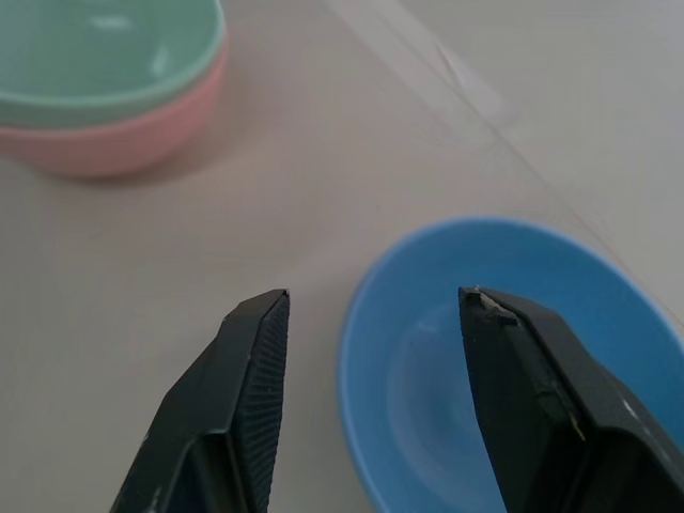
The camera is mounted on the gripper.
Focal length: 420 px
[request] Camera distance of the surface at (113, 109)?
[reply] 0.17 m
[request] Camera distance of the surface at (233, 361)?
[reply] 0.07 m
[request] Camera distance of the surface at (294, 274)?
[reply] 0.21 m
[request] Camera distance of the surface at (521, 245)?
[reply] 0.17 m
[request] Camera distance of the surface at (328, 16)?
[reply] 0.32 m
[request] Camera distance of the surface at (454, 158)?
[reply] 0.27 m
